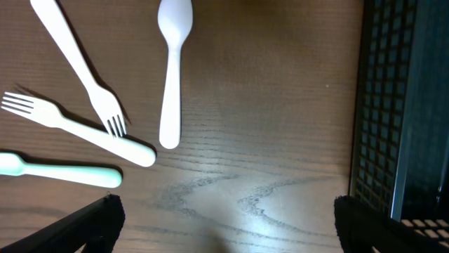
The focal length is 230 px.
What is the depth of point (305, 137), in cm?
24.4
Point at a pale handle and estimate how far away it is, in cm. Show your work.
Location: (170, 113)
Endpoints: (168, 148), (175, 51)
Size in the image = √((175 − 168)² + (148 − 51)²) = 97 px
Real size ≈ 10.1 cm
Depth = focal length × real size ÷ size in the image = 230 × 10.1 ÷ 97 = 23.9 cm
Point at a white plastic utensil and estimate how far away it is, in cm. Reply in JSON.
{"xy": [175, 14], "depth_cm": 21.6}
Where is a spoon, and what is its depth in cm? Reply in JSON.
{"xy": [94, 176], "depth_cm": 25.0}
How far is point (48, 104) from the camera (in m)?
0.237
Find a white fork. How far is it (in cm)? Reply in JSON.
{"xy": [103, 100], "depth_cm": 23.4}
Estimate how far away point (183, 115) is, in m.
0.242
